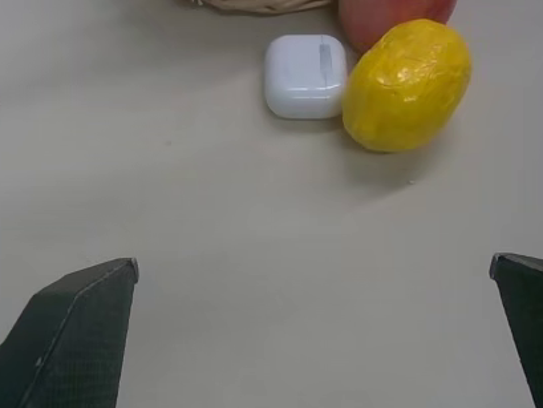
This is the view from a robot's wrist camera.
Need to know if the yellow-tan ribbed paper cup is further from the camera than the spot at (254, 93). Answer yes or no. No yellow-tan ribbed paper cup in this image
Tell me: the lemon or the spot at (159, 114), which is nearer the camera? The lemon
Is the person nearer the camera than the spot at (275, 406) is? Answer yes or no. Can't see any person
Distance of the spot at (121, 110) relative to the spot at (527, 320)? 25 centimeters
